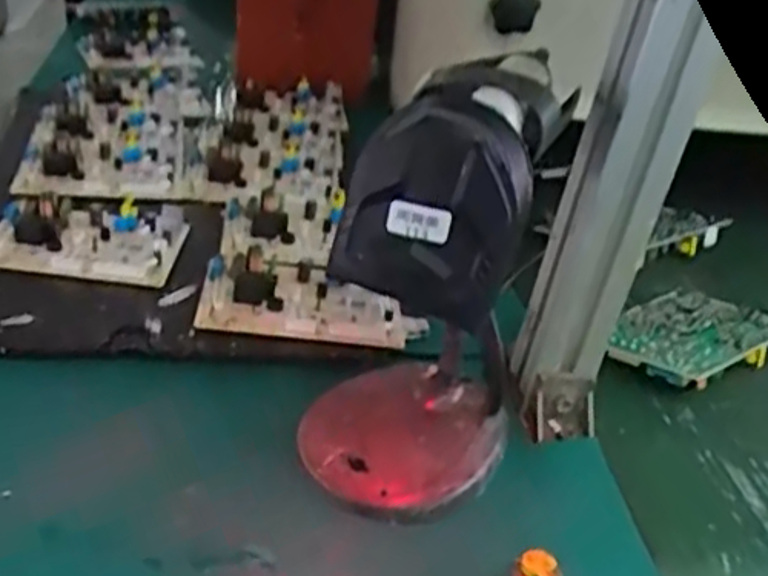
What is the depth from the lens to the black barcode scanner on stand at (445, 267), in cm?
43.7
